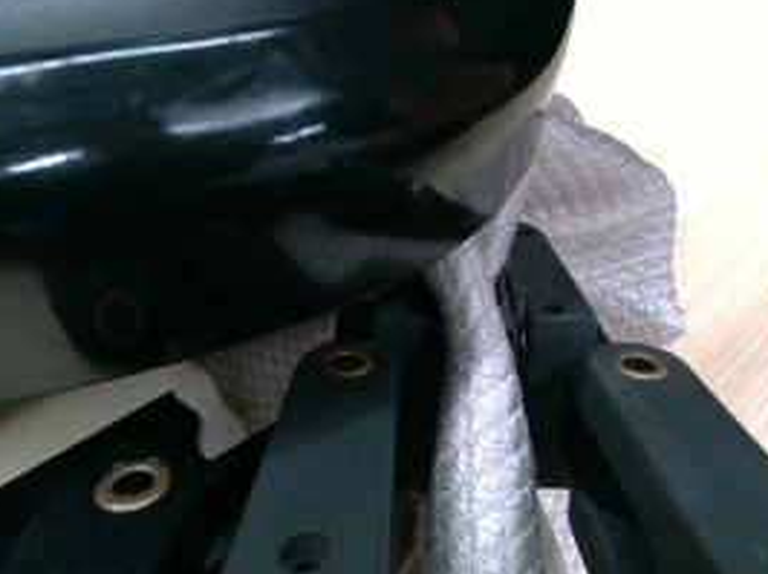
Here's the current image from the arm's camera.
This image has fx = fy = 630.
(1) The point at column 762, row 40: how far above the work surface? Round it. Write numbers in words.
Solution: Zero centimetres
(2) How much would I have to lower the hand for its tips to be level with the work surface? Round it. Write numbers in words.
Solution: Five centimetres
